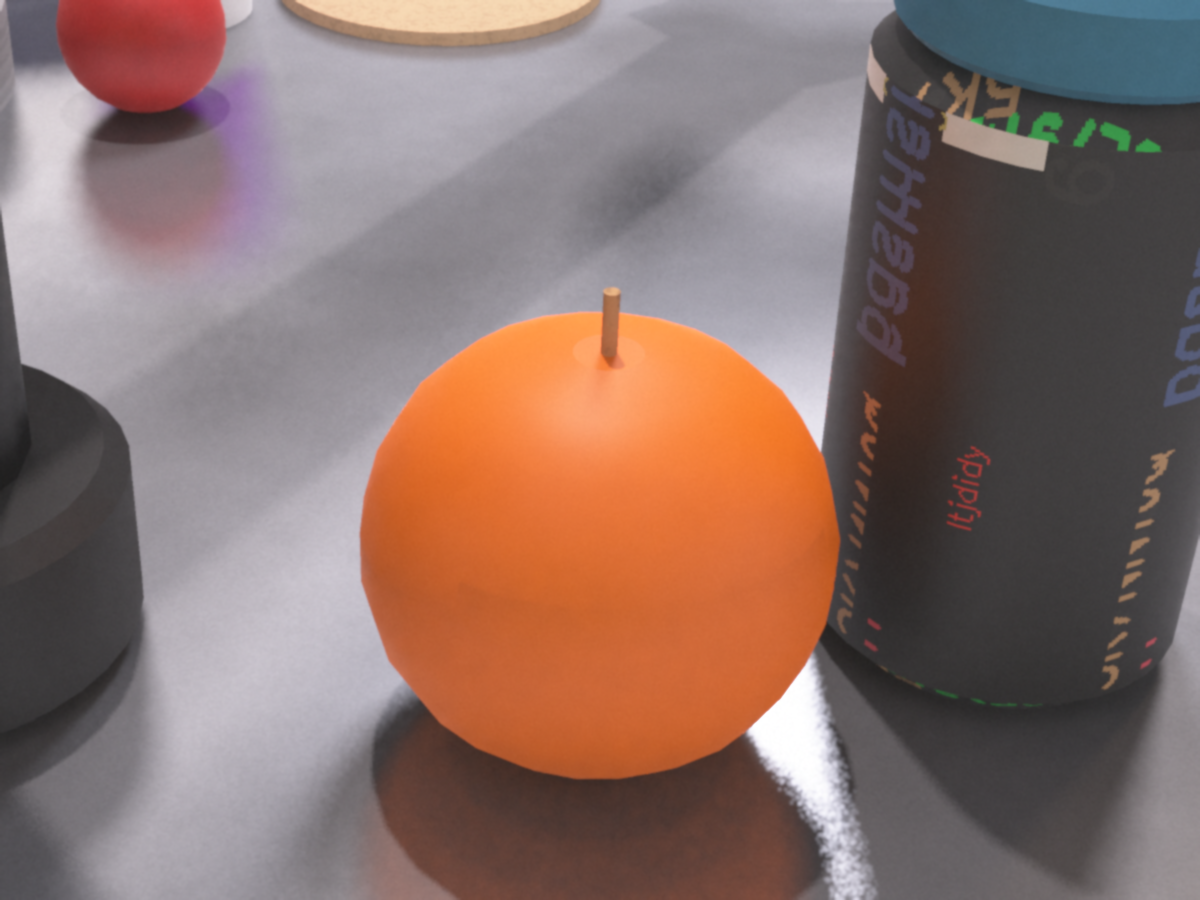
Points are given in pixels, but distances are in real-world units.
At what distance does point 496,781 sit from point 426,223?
0.196m

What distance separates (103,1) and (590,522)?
27.9 cm

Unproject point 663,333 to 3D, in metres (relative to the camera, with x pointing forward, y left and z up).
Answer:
(0.305, -0.010, 0.018)

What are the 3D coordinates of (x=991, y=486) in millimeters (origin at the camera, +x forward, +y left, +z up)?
(310, -60, -6)

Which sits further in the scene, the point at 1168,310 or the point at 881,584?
the point at 881,584

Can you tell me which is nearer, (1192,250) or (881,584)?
(1192,250)

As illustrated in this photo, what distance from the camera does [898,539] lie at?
0.324 meters

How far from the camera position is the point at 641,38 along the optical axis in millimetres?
587

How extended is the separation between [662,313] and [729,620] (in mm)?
173

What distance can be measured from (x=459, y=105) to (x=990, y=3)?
0.922ft

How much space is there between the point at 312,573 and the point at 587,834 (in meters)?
0.081

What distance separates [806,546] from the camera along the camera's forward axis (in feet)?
0.964

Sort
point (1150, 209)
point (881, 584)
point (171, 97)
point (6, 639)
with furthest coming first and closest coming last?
point (171, 97) > point (881, 584) > point (6, 639) > point (1150, 209)

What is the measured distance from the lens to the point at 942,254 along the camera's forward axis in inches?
11.65

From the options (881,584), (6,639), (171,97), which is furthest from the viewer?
(171,97)

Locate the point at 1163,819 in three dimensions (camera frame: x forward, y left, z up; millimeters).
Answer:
(318, -89, -58)

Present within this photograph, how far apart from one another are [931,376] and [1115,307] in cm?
3.0

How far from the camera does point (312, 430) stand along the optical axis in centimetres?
40.2

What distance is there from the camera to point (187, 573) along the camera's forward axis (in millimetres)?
361

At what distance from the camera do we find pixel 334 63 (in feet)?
1.842

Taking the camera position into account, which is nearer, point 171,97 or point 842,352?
point 842,352

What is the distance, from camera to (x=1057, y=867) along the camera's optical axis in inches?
12.12

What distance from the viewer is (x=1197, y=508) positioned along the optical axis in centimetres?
32.5
